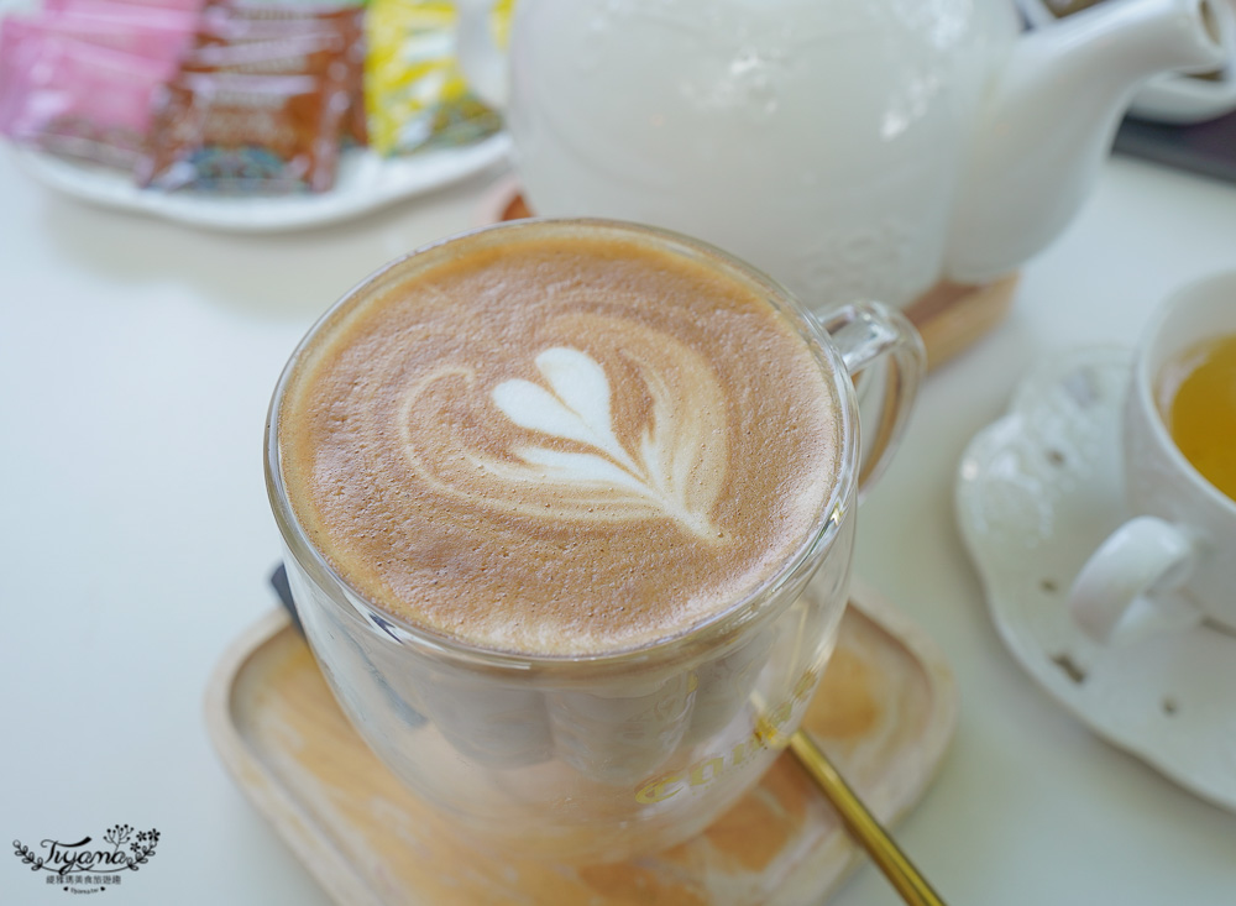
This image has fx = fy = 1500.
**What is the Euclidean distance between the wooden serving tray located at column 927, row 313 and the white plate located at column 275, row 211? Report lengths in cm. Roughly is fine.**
18 centimetres.

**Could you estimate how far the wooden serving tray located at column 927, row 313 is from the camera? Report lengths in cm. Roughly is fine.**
39 centimetres.

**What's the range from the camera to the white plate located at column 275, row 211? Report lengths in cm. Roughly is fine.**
42 centimetres.

